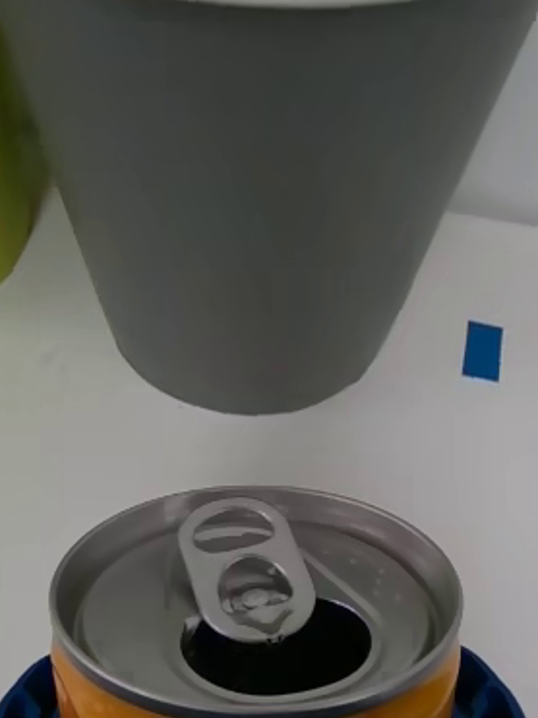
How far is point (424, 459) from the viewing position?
14.52 inches

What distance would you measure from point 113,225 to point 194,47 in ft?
0.326

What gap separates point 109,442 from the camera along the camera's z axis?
363 mm

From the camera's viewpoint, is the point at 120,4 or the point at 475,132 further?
the point at 475,132

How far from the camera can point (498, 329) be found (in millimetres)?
418

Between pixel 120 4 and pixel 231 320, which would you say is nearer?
pixel 120 4

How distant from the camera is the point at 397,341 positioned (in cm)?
40.9

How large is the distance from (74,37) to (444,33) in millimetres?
96

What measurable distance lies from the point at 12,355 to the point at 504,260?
28.0cm

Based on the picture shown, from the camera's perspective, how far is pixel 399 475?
36.3 cm

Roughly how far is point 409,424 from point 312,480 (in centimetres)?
5.9

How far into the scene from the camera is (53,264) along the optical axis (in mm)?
427

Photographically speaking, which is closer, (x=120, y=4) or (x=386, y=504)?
(x=120, y=4)

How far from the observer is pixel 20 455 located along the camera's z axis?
1.169 feet

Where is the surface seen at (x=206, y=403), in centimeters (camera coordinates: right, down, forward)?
(-3.1, 2.2, 37.4)

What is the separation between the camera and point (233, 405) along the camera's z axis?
0.371m

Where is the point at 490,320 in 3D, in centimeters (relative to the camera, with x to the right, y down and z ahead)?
(12.1, -2.1, 42.1)
